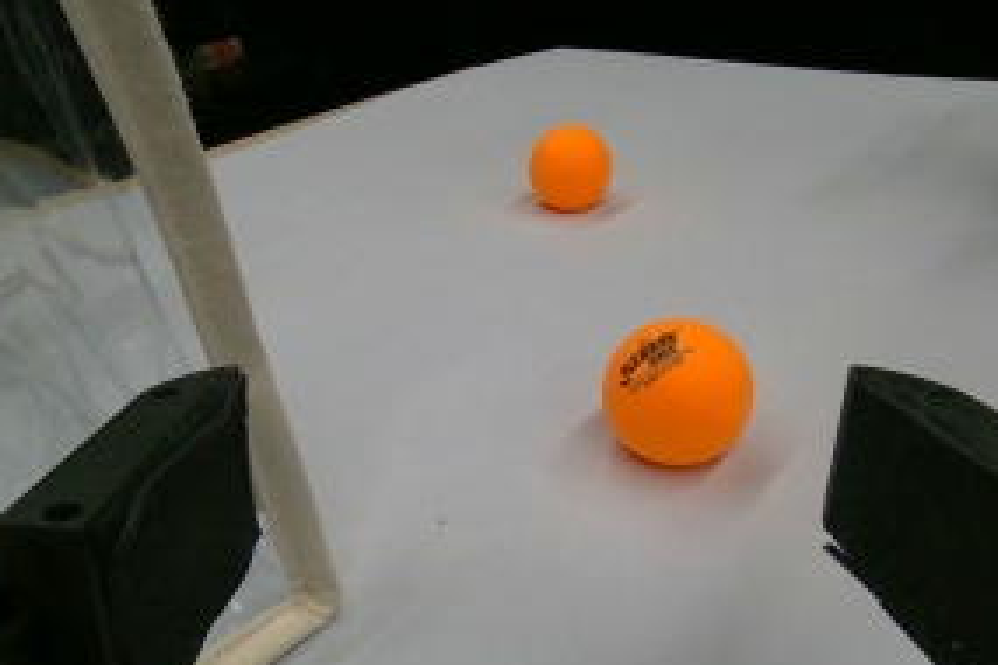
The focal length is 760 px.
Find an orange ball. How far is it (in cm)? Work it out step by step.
Location: (569, 166)
Endpoints: (570, 124), (570, 211)
Apparent span = 211 - 124 = 87 px
Real span ≈ 4.0 cm
Distance = focal length * real span / apparent span = 760 * 4.0 / 87 = 34.9 cm
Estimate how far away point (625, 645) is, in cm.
16.7
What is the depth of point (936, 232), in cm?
33.1
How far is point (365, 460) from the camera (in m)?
0.225
